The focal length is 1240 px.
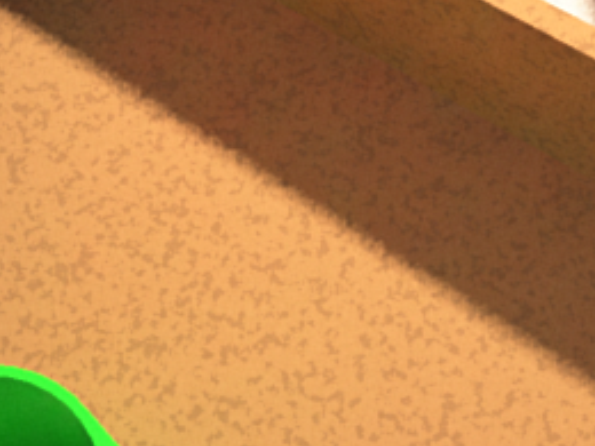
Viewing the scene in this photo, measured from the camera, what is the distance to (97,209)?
0.448 m

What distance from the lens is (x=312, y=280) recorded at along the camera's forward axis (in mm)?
429

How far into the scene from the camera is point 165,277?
0.434m

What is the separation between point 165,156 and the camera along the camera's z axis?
45.5 cm

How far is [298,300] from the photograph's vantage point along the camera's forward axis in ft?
1.398

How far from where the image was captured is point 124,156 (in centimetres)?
45.7

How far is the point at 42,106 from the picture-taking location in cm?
46.9

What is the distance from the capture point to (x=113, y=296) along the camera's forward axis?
1.422 feet

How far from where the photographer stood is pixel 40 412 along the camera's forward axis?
1.180 ft
